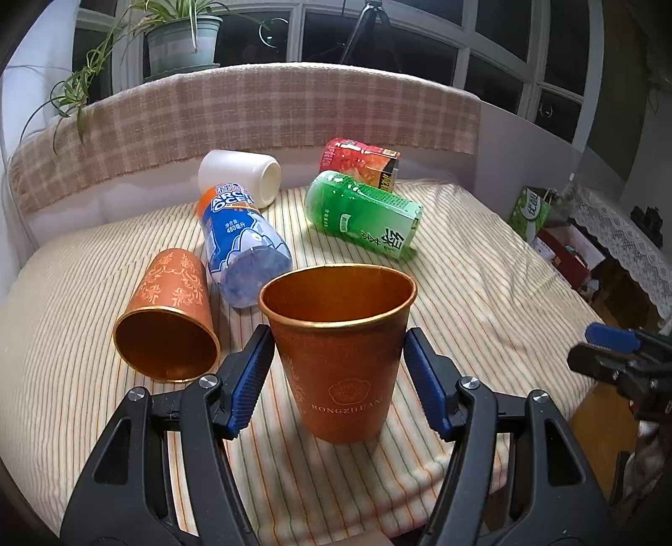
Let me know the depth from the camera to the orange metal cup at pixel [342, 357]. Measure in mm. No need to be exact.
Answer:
90
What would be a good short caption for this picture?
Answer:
Gripper around a copper-coloured cup
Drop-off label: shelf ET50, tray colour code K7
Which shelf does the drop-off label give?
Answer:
Shelf ET50
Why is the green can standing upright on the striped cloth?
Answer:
The green can isn't upright; it is lying on its side.
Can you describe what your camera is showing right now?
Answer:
A copper-coloured cup stands upright between my two gripper fingers, over a surface covered in striped cloth. Behind it lie another copper-coloured cup, a blue and clear bottle with an orange cap, a white cylindrical container, a green can and a red can. In the background there are dark windows and a potted plant with long, thin leaves.
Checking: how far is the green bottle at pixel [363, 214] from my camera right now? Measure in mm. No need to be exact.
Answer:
250
